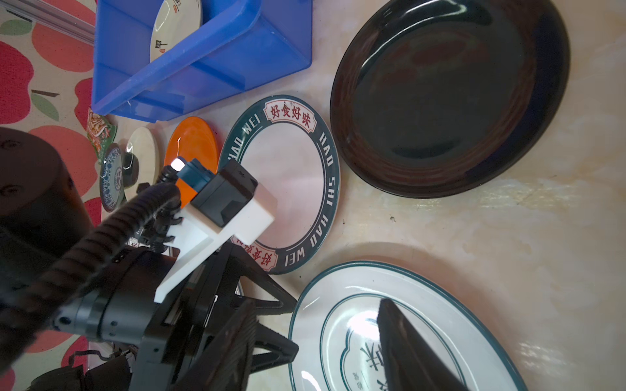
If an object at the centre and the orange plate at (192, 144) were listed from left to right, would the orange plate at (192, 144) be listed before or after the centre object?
before
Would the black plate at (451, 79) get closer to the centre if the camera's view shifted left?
no
